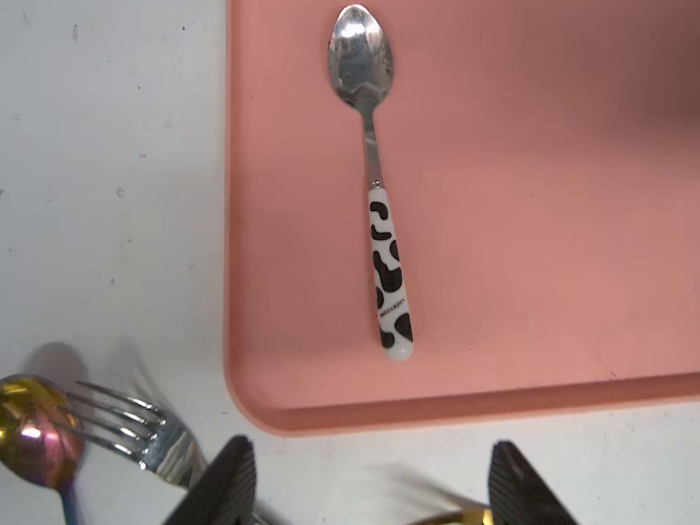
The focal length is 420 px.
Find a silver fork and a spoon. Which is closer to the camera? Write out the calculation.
Silver fork: pixel (150, 441), depth ~ 20.7 cm
Spoon: pixel (359, 49), depth ~ 24.9 cm
Compare the depths: 20.7 < 24.9
Closer: silver fork
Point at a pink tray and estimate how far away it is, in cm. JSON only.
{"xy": [656, 138], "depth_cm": 23.8}
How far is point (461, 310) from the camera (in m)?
0.22
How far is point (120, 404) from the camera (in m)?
0.21
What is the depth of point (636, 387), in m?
0.21
